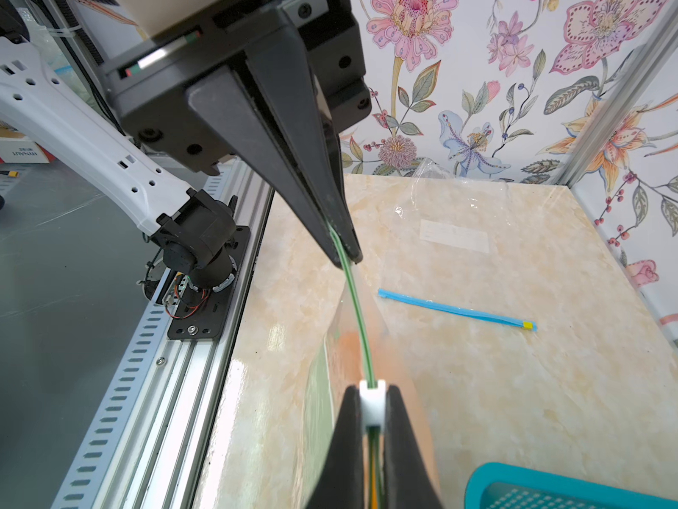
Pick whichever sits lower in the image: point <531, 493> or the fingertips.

In the image, point <531, 493> appears lower than the fingertips.

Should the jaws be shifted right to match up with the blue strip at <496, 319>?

Yes

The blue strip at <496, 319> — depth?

Estimated at 463 mm.

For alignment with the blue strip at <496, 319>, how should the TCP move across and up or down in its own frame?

It's 185 mm to the right and 221 mm down.

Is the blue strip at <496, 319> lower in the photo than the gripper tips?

No.

